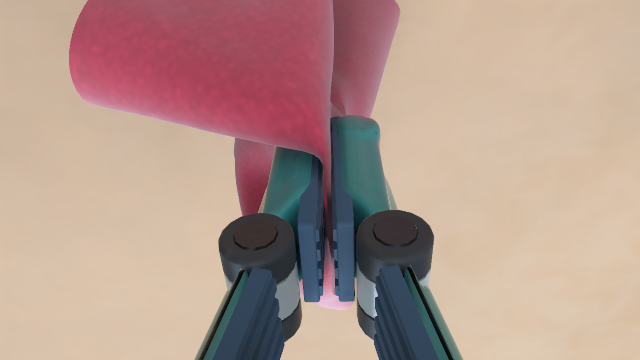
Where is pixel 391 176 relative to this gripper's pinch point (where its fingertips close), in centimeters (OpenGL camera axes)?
(4.7, 0.3, -22.3)

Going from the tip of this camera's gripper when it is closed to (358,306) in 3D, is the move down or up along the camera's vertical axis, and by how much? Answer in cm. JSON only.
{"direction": "down", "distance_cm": 2.6}

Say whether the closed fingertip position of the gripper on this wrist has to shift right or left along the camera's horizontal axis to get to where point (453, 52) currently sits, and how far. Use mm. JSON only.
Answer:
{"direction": "right", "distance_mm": 76}

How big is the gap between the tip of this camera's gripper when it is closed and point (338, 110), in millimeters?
29

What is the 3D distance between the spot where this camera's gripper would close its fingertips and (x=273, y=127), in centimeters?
2.8

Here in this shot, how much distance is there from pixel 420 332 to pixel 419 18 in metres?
0.24

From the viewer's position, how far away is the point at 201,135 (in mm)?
340

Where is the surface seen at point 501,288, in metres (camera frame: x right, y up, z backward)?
(0.147, -0.088, -0.424)

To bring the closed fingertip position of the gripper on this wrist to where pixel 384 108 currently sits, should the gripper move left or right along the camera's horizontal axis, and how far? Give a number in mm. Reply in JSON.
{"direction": "right", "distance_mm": 38}

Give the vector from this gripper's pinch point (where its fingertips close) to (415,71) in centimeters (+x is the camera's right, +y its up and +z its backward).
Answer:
(5.5, 6.6, -17.7)

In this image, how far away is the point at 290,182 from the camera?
0.380 ft

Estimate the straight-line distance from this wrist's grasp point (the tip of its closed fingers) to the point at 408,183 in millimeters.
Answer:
234

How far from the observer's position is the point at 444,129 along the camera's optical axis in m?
0.34

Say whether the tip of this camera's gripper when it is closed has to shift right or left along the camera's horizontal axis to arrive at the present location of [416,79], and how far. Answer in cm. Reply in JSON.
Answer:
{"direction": "right", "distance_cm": 5.6}

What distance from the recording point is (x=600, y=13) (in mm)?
293

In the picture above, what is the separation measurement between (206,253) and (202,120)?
0.965ft

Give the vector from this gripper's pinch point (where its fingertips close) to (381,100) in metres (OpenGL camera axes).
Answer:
(0.036, 0.050, -0.189)

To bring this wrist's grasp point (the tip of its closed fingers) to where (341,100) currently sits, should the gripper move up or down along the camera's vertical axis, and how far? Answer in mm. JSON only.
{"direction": "up", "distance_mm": 25}

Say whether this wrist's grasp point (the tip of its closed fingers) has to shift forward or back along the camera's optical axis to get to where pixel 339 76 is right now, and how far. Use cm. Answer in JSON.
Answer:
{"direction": "forward", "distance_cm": 4.1}

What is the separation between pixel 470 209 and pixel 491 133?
0.06 meters
